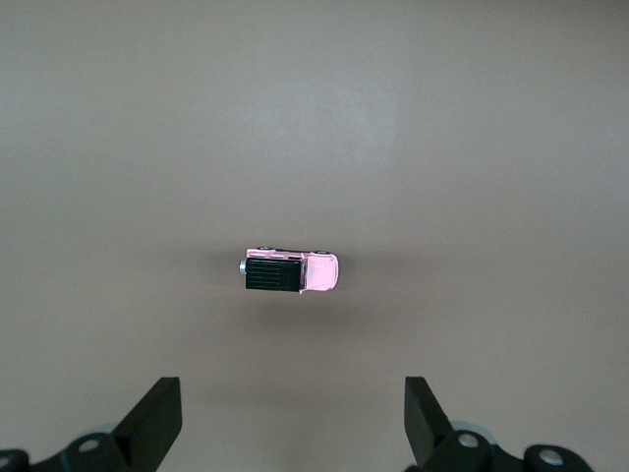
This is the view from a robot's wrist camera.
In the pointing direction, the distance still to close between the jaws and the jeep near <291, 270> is 32.6 cm.
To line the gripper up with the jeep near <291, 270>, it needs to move 2.4 cm left.
